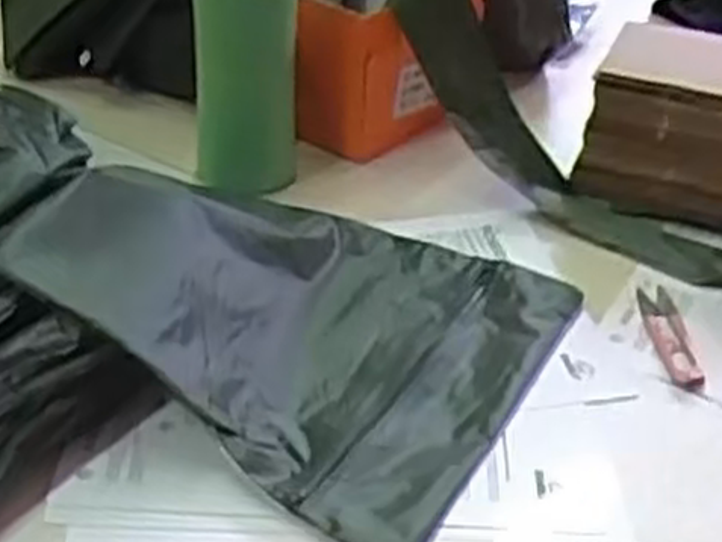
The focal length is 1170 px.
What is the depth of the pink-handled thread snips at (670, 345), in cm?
71.9
